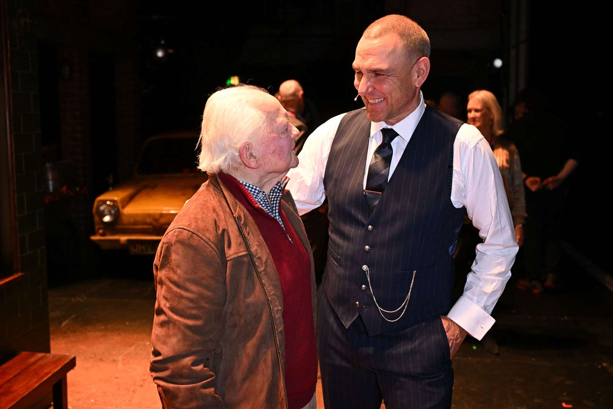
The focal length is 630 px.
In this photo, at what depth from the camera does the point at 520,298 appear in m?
6.36

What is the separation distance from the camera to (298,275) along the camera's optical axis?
6.69 feet

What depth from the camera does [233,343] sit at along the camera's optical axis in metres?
1.87

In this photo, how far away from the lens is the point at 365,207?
7.52ft

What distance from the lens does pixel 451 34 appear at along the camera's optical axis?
11891 mm

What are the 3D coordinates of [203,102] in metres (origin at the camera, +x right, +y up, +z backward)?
(-2.73, 2.70, -16.80)

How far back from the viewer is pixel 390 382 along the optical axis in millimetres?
2295

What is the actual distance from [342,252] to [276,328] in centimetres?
56

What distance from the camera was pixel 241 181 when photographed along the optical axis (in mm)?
2023

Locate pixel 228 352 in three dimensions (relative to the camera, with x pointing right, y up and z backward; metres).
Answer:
(-0.23, -0.44, -1.88)

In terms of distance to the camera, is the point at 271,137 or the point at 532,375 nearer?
the point at 271,137

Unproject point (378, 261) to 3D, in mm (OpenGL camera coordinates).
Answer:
(257, -203, -2254)

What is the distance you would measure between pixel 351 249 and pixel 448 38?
1043 centimetres

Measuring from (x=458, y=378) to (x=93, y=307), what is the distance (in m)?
3.52

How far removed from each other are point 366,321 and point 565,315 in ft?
13.9

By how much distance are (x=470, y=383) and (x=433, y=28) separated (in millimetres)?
8915

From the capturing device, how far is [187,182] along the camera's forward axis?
7316mm

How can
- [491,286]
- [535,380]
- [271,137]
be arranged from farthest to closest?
[535,380], [491,286], [271,137]

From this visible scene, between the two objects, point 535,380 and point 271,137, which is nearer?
point 271,137

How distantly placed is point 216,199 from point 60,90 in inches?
290

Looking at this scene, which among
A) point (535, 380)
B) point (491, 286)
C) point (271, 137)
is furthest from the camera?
point (535, 380)

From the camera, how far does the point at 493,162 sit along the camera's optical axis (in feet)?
7.59
